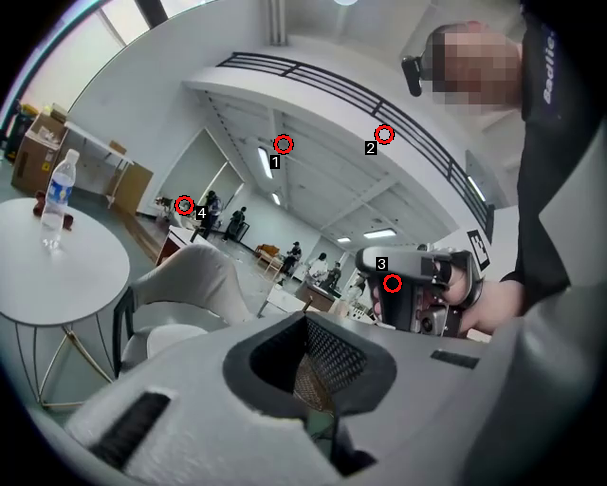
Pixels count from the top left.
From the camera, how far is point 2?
approximately 1.33 m
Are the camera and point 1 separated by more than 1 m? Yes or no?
yes
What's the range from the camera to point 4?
approximately 3.58 m
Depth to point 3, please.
approximately 0.14 m
